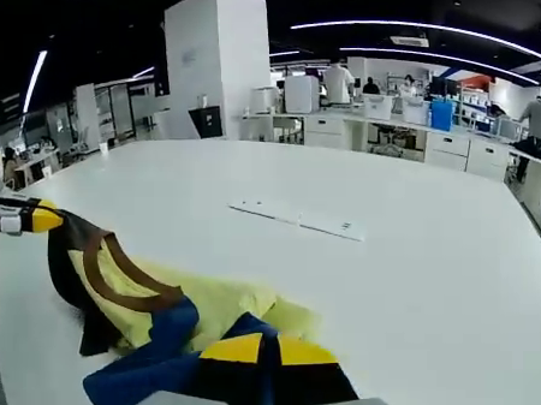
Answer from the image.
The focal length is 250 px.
pixel (310, 60) z-depth: 576 cm
pixel (420, 36) z-depth: 391 cm
pixel (257, 72) distance to camera: 287 cm
estimated depth of pixel (289, 172): 74 cm
pixel (405, 58) range from camera: 503 cm
distance camera to pixel (321, 49): 556 cm
